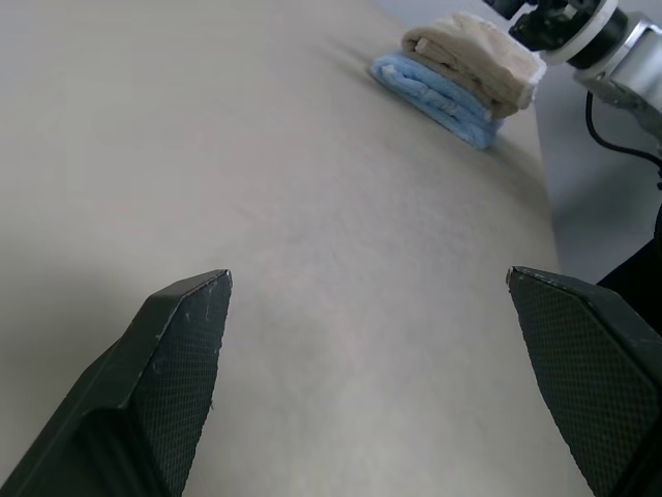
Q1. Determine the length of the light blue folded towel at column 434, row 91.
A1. Approx. 0.151 m

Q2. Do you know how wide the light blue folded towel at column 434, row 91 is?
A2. Approx. 0.040 m

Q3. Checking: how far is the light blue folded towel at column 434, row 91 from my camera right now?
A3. Approx. 0.425 m

